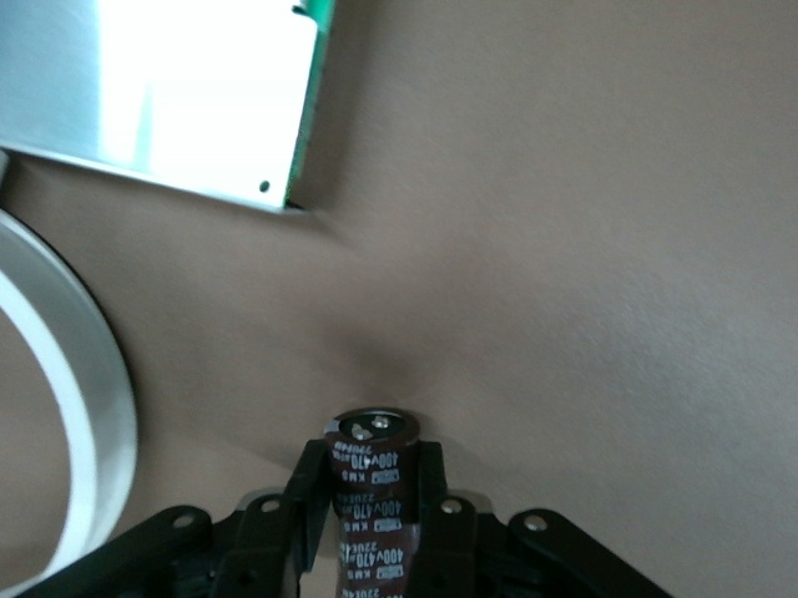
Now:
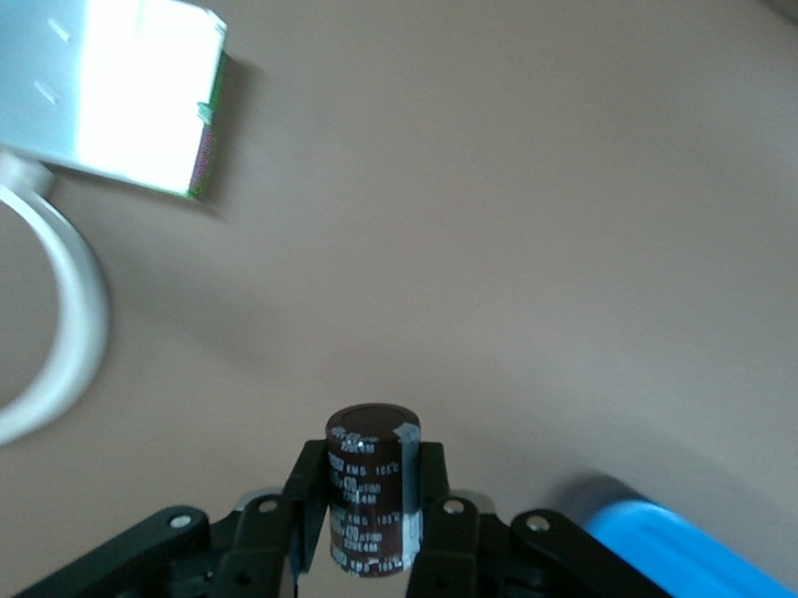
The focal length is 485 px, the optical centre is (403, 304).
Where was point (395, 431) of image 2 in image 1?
moved
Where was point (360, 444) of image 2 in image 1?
moved
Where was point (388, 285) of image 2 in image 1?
[667, 370]
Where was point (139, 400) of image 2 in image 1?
hidden
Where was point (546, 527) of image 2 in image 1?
on the gripper
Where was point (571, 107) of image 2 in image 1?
out of view
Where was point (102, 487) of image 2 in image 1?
out of view
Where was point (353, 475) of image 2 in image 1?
moved
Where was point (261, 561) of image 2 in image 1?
on the gripper
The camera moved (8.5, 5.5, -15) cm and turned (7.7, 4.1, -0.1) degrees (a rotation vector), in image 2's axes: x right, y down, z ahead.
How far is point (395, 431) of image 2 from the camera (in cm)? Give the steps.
Same point in image 1: it moved, so can't triangulate
Depth by eye ≈ 14.4 cm
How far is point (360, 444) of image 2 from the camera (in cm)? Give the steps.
Same point in image 1: it moved, so can't triangulate
Depth by eye ≈ 13.9 cm
